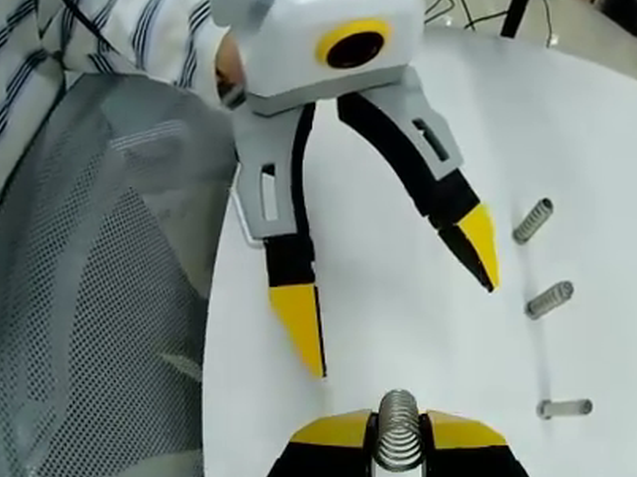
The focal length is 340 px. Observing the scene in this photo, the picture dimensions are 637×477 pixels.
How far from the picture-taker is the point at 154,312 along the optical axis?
0.260 meters

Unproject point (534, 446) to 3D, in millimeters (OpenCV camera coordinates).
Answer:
(160, 162, 182)

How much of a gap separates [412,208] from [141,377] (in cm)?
27.8

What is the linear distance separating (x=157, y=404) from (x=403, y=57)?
0.291m

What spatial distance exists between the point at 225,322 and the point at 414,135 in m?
0.201

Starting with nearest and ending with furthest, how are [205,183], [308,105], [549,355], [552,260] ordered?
[308,105]
[549,355]
[552,260]
[205,183]

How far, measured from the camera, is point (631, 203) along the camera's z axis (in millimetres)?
273

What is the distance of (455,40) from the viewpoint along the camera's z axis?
44.4 cm

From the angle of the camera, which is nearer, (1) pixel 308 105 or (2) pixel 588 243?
(1) pixel 308 105

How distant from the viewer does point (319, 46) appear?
0.345ft

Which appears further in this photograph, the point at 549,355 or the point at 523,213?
the point at 523,213

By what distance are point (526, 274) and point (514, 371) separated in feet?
0.290

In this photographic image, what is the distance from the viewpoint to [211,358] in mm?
250

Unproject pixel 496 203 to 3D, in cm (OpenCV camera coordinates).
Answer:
(16.9, -3.7, 28.8)

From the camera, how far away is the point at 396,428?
0.098 m

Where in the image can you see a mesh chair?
[80,278]

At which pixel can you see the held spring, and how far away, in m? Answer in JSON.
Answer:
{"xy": [398, 427], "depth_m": 0.099}

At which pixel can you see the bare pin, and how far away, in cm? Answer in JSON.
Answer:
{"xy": [564, 408], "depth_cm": 16.2}

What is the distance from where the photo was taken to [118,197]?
0.251m

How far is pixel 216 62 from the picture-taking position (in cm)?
17.1
